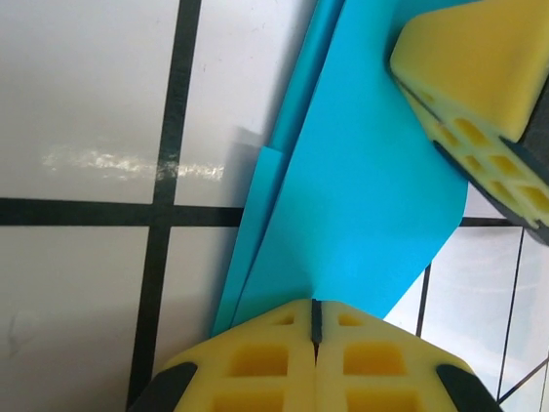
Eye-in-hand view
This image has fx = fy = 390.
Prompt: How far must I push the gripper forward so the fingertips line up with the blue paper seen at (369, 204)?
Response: About 24 mm.

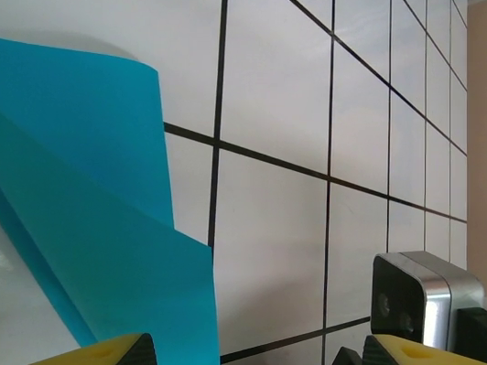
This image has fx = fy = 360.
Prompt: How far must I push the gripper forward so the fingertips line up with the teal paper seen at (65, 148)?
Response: About 45 mm.

